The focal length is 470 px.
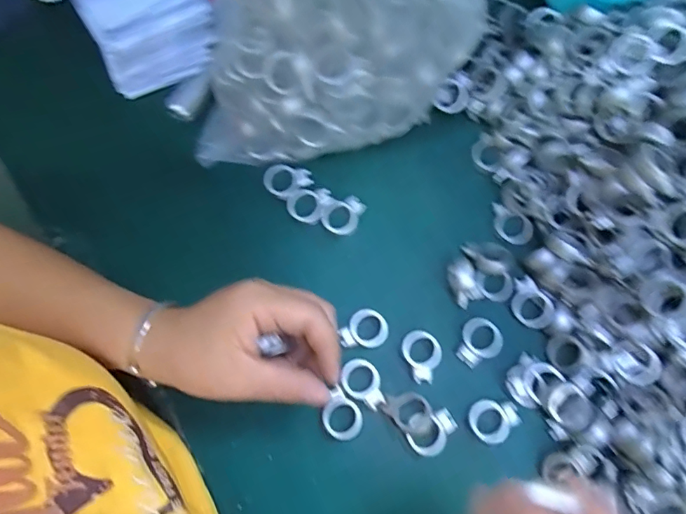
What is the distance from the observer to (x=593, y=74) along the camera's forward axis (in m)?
0.321

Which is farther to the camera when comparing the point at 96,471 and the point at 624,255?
the point at 624,255

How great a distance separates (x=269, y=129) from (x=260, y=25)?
2.86 inches

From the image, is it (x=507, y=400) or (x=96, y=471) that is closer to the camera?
(x=96, y=471)

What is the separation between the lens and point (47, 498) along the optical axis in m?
0.203

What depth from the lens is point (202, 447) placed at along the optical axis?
328mm

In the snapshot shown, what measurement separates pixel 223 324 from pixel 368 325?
11.4cm

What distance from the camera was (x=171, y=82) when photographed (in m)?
0.401

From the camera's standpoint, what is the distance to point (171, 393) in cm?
34.0

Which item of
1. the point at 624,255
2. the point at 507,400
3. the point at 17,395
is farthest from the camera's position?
the point at 507,400

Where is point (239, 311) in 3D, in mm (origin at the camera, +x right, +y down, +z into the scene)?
(-57, 31, 261)

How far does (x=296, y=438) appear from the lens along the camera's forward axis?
32.3cm

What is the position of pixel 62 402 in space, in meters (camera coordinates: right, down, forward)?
(-0.134, 0.070, 0.227)

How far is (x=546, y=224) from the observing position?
33.7cm

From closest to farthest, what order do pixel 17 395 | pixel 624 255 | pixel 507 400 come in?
pixel 17 395 < pixel 624 255 < pixel 507 400

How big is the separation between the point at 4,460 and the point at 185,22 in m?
0.307

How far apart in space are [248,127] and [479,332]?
229 millimetres

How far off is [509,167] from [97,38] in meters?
0.316

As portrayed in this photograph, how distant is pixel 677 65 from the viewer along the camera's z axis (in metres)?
0.313

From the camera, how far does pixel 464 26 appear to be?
0.284 metres

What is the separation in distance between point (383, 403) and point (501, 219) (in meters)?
0.163

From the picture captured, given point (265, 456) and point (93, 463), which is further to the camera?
point (265, 456)

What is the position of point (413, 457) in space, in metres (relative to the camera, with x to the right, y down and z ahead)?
(0.047, 0.135, 0.315)
